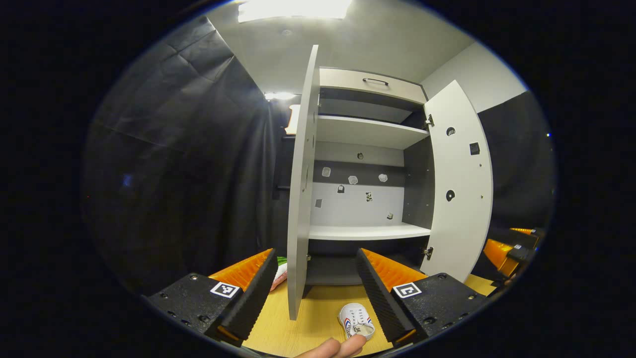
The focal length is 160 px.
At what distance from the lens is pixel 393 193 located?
2.533 feet

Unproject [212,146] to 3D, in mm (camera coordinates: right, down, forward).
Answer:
(-499, -186, 625)

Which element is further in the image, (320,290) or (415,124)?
(415,124)

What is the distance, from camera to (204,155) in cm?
57.5

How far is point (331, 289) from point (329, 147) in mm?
764

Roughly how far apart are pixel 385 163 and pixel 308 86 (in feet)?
2.21

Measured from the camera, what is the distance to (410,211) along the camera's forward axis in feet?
2.22

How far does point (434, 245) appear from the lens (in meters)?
0.41

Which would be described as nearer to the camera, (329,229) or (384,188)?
(329,229)

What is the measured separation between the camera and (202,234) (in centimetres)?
54.7

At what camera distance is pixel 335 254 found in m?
0.67

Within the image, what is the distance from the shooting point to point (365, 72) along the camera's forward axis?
544mm

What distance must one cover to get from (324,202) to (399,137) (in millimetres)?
504

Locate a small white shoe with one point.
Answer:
(356, 320)

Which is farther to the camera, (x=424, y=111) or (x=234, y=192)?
(x=234, y=192)

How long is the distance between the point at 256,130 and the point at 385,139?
3.021 feet

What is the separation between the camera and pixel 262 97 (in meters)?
1.09

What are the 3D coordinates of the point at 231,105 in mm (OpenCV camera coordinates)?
(-484, -480, 705)

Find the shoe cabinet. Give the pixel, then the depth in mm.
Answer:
[368,148], 798 mm
